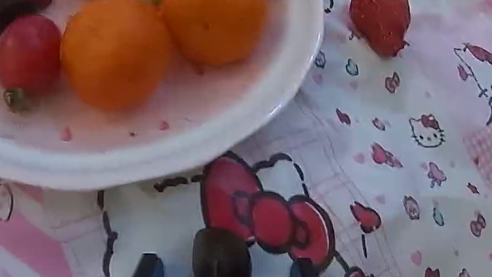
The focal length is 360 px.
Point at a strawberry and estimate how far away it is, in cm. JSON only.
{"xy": [380, 19], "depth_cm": 14.8}
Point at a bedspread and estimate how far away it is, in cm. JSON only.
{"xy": [428, 208], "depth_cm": 14.1}
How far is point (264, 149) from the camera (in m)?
0.142
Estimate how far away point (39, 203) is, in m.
0.117
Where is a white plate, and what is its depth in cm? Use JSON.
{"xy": [116, 162], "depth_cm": 11.4}
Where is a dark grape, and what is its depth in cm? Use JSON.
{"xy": [221, 271], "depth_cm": 11.2}
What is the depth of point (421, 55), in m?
0.164
